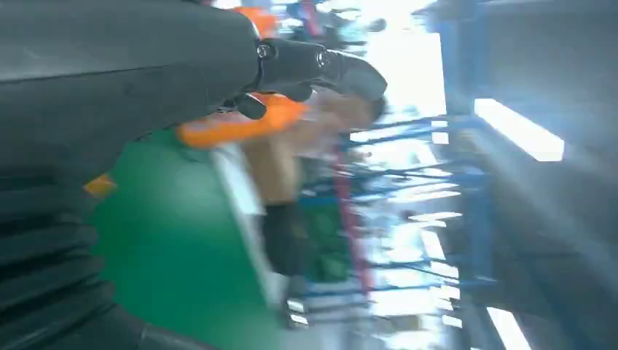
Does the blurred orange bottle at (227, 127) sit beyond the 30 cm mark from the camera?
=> Yes
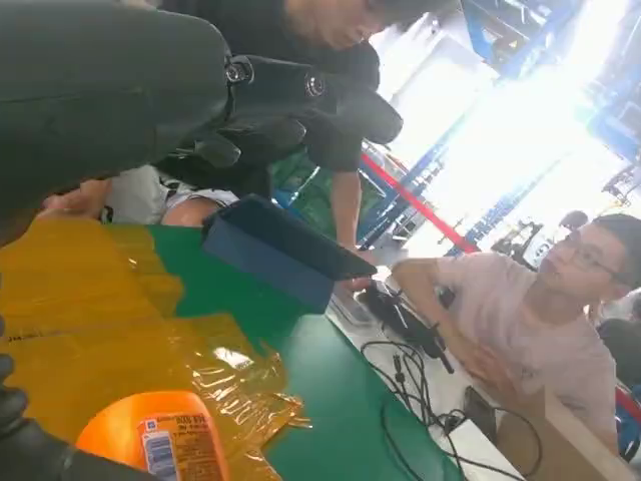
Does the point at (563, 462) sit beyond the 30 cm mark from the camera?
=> Yes
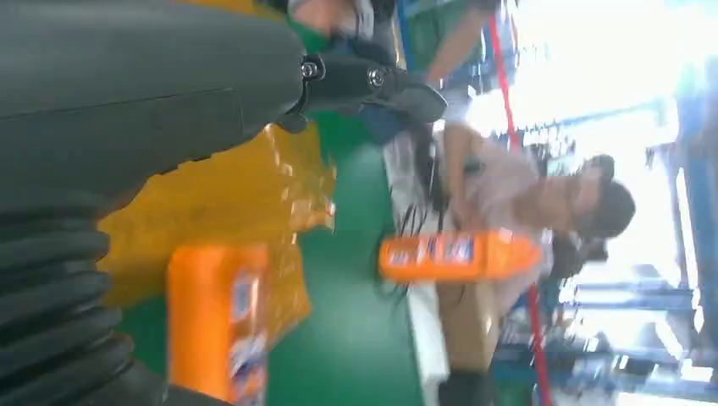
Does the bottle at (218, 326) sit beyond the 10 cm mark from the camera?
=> Yes
